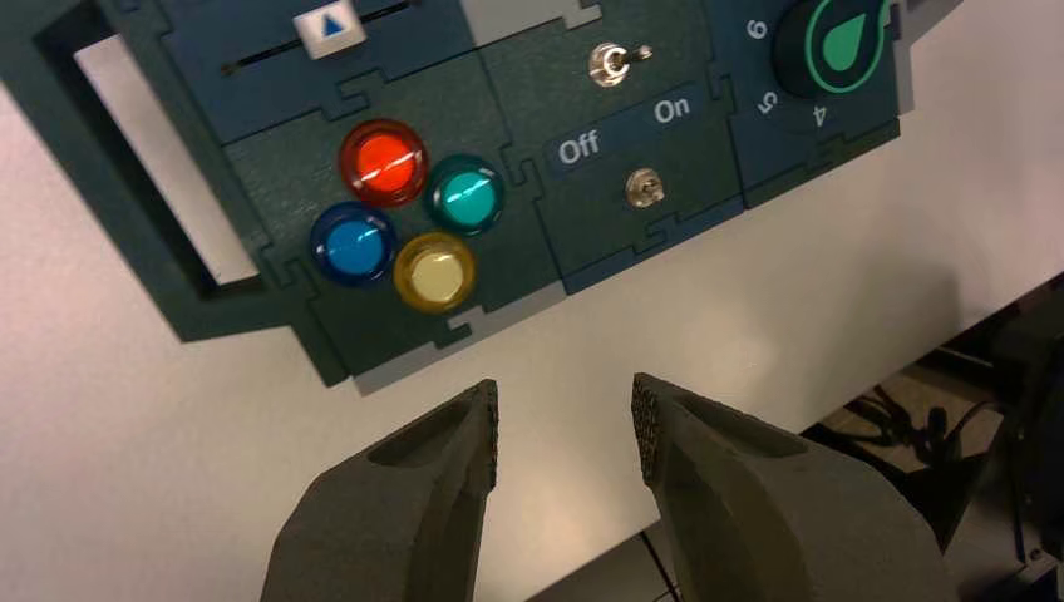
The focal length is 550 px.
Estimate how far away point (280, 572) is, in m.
0.069
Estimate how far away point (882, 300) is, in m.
0.428
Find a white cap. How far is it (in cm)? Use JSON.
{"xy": [331, 25], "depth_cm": 17.7}
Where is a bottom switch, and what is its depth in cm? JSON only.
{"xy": [645, 188], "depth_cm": 24.1}
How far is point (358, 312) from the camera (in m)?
0.220
